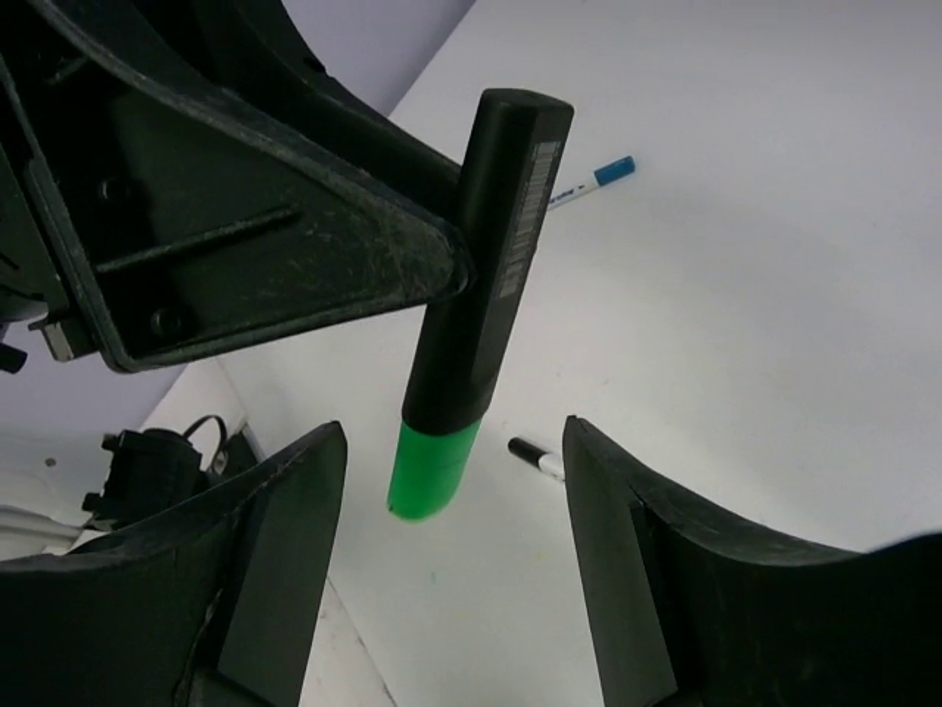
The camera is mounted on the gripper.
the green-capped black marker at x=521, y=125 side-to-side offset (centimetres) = right 1.4
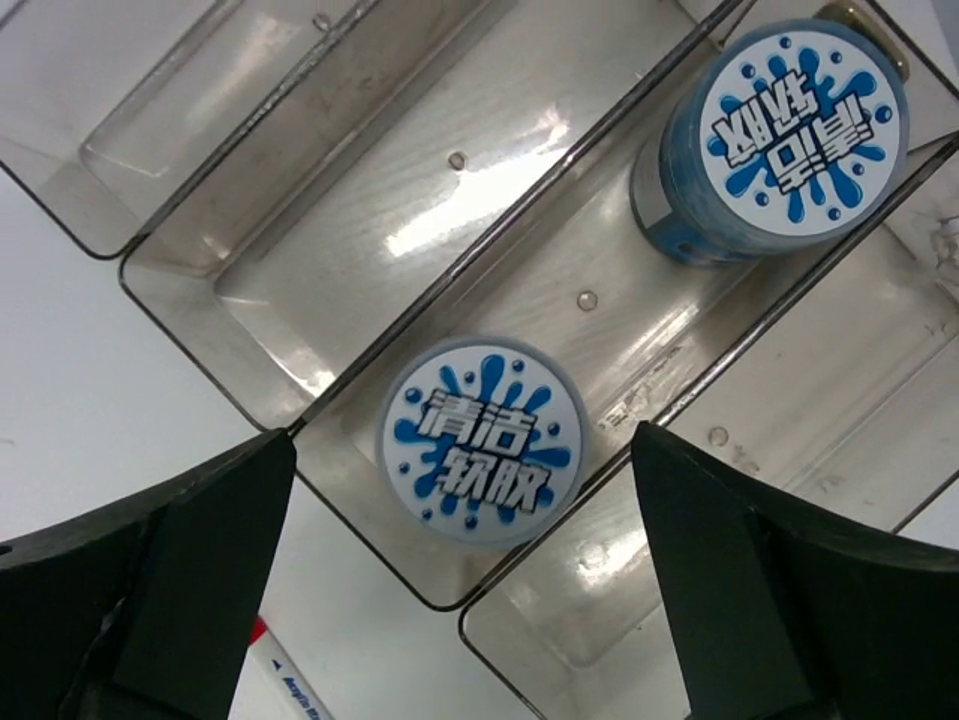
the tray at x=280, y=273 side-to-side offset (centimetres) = left 7.8
